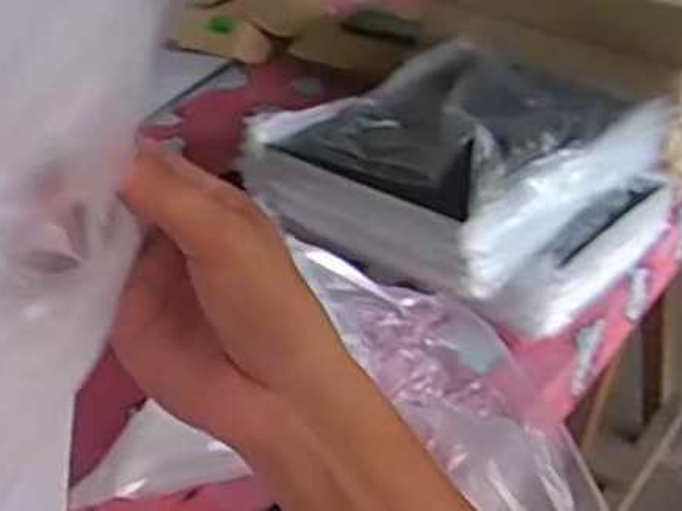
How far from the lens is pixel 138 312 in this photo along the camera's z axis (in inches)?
13.37

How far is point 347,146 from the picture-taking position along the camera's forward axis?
97.0 centimetres

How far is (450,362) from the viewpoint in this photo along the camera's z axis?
0.852 meters

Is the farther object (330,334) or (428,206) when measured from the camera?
(428,206)

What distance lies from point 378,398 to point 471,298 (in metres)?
0.518

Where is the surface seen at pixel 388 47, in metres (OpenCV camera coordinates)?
(0.075, -0.330, 1.423)

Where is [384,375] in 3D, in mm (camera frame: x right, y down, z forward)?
(38, 104, 778)

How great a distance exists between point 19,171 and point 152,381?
0.402 ft

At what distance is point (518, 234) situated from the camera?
2.764ft

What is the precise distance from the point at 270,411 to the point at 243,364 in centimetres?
2.0

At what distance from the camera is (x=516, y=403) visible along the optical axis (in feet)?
2.660

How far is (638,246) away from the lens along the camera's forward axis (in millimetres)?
1015

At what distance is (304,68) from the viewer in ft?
4.783

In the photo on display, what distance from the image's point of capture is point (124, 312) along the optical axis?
1.109 ft

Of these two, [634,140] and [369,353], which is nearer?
[369,353]

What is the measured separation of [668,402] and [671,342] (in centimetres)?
22.3

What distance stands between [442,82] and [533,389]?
1.413 ft

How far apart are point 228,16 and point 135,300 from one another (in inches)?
54.18

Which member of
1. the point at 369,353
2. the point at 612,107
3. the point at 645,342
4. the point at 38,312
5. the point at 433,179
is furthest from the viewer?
the point at 645,342

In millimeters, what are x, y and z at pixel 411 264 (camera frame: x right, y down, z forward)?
(70, 9, 889)

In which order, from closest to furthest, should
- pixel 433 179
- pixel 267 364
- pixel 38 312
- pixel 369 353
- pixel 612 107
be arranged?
pixel 38 312 < pixel 267 364 < pixel 369 353 < pixel 433 179 < pixel 612 107

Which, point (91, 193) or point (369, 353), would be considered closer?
point (91, 193)

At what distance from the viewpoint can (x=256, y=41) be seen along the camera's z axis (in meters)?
1.542
